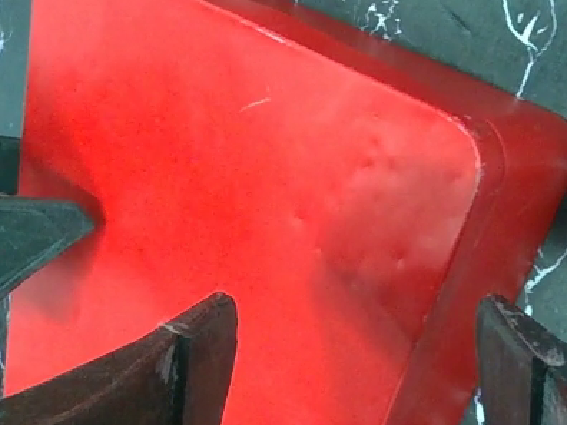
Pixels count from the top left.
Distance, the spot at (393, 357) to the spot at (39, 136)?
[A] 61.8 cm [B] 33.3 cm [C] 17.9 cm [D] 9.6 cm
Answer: C
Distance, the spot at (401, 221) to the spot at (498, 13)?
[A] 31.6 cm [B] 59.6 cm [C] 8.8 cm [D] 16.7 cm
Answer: C
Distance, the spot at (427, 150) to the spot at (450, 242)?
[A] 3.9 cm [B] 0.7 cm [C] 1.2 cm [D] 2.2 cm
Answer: D
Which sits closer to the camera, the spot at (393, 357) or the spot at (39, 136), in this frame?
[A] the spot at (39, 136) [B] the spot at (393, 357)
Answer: B
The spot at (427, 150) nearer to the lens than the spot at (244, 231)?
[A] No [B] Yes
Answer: B
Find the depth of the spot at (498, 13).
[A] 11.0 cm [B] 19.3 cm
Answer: B
